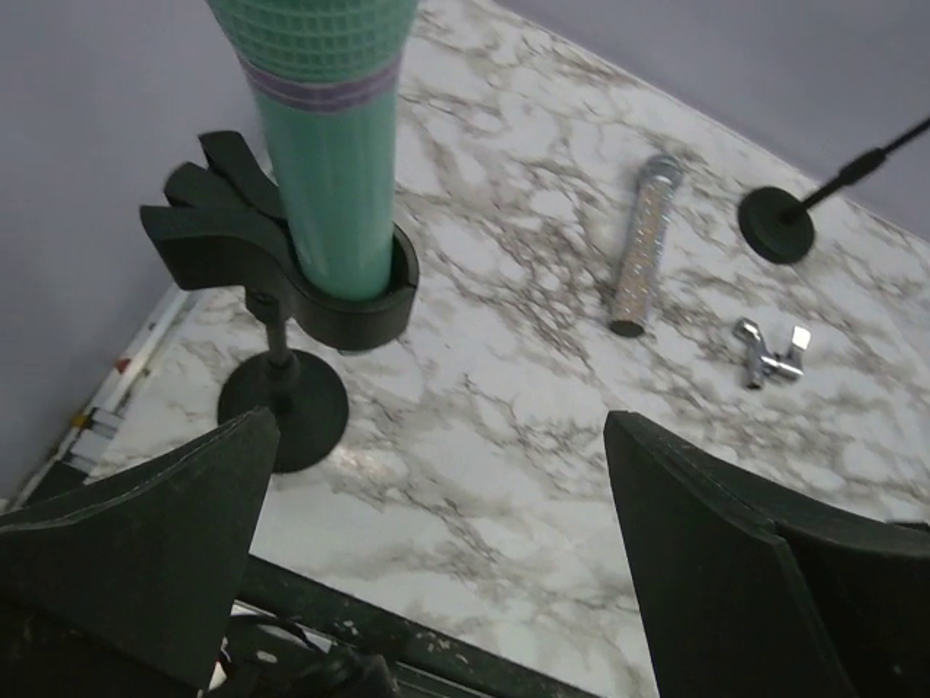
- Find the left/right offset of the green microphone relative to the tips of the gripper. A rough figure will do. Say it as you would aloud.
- Left by two centimetres.
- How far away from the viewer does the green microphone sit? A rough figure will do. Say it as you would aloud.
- Eleven centimetres.
